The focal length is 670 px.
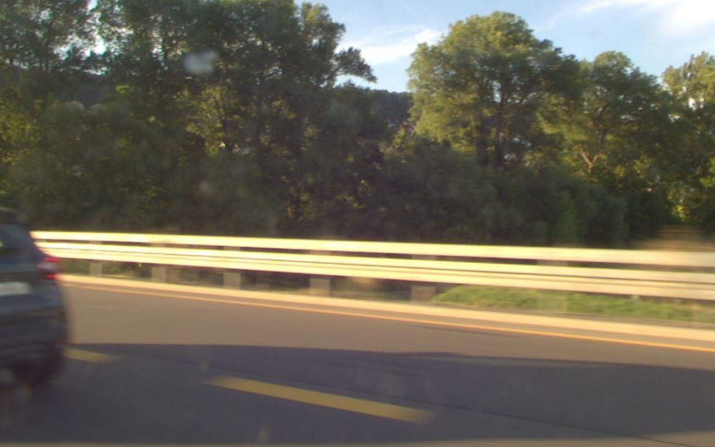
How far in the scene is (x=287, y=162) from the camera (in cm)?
6950

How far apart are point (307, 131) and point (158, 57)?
54.8 ft

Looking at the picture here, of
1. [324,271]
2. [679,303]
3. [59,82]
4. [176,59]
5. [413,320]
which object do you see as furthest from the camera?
[176,59]

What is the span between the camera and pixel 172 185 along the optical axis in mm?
62301

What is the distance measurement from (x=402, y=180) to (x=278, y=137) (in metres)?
14.1

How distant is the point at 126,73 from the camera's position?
209ft

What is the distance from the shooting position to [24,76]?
2457 inches

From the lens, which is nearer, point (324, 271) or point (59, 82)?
point (324, 271)

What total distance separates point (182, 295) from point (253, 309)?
78.0 inches

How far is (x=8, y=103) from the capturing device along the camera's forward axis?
65.6 metres

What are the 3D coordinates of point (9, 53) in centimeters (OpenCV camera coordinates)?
(-3240, -1525, 6150)

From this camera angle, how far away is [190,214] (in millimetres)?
60263

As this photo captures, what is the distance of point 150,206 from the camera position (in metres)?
59.8

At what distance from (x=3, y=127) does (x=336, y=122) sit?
32.5 metres

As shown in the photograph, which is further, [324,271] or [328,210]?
[328,210]

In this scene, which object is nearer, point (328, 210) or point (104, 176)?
point (104, 176)

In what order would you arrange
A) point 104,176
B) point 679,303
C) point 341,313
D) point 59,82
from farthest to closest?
point 59,82
point 104,176
point 341,313
point 679,303

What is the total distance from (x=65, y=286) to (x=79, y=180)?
195 ft

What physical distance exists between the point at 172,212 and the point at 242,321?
53.5m

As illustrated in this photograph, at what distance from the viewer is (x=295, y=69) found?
6801 centimetres

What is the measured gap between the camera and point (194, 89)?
71.8 meters

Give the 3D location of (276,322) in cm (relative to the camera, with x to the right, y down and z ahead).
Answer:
(-107, 125, 884)

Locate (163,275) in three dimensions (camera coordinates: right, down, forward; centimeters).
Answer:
(-396, 103, 1363)
